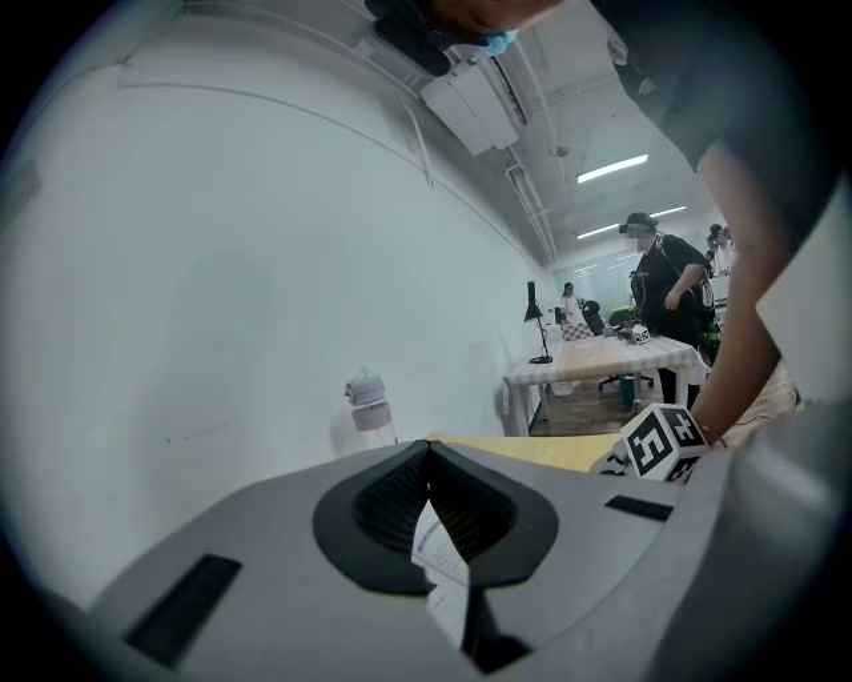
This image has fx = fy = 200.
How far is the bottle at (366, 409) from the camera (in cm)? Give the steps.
Actual size ≈ 7.8 cm
Opposite edges: (352, 414), (388, 404)
Size in pixels = √((388 − 352)² + (414 − 404)²) = 37 px
Depth = focal length × actual size / size in pixels = 200 × 7.8 / 37 = 42.2 cm
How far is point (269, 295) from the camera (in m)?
0.402
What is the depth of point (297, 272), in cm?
46.3
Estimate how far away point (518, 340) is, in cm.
185.5
